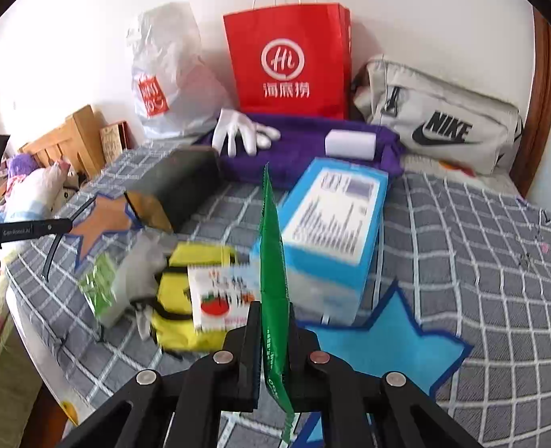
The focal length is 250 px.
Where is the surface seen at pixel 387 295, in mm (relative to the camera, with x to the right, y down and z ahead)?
(104, 65, 206)

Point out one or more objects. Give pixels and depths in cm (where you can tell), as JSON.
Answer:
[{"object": "white glove", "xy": [250, 134], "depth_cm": 41.9}, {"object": "yellow pouch", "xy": [178, 306], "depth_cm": 19.4}, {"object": "blue tissue box", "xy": [330, 230], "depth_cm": 19.4}, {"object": "thin green sachet", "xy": [272, 254]}, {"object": "tomato-print packet", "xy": [222, 298], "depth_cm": 18.6}, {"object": "strap", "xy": [51, 254]}]

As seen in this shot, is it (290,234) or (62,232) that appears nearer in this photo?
(290,234)

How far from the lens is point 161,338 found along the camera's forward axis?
161 millimetres

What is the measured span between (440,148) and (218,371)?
483mm

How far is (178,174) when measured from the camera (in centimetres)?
28.2

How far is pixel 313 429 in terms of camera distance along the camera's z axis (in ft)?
0.420

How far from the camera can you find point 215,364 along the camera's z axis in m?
0.066

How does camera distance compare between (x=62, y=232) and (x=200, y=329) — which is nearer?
(x=200, y=329)

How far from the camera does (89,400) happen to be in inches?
5.30

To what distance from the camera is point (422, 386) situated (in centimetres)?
13.4

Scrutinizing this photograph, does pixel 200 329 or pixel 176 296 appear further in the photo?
pixel 176 296

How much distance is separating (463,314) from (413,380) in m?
0.082

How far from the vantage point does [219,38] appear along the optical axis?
0.486 metres

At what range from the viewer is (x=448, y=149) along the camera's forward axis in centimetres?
36.1

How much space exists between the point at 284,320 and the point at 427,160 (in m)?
0.451

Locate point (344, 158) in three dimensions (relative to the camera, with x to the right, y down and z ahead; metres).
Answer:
(0.113, -0.107, 0.382)

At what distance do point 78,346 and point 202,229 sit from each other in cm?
20.8
